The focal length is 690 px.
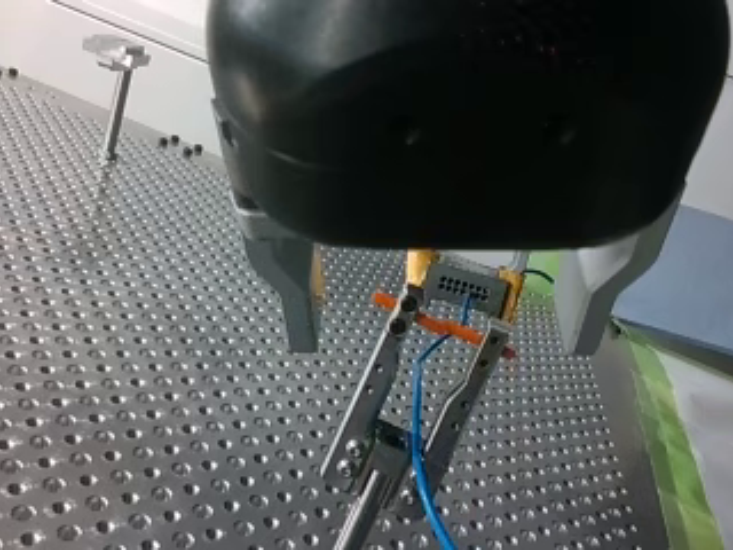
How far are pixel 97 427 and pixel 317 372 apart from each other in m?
0.154

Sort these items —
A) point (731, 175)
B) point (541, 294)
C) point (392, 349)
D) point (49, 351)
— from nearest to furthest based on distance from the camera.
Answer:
point (392, 349) → point (49, 351) → point (541, 294) → point (731, 175)

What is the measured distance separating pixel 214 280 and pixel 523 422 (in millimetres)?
255

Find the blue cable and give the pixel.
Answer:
[418,441]

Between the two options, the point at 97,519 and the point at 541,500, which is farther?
the point at 541,500

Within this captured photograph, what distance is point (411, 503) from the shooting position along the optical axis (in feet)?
0.657

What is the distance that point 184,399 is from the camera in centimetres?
38.5

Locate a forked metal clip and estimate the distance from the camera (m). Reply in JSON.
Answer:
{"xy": [374, 383], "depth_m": 0.186}

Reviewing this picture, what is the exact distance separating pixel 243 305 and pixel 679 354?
53.5cm

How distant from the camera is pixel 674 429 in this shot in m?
0.580

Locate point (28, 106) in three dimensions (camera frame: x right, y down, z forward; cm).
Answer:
(-35.8, -17.8, 76.3)

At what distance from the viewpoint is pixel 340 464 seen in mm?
194

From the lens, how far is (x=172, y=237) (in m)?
0.583

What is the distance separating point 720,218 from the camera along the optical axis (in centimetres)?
122.1

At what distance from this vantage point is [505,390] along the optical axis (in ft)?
1.757

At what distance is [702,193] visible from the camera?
138.1cm

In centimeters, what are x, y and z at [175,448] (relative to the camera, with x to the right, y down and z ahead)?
(-9.5, 8.6, 34.8)

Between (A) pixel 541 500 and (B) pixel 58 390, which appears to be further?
(A) pixel 541 500

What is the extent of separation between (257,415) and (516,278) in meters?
0.164

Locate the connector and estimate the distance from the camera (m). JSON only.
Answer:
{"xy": [466, 280], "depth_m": 0.375}
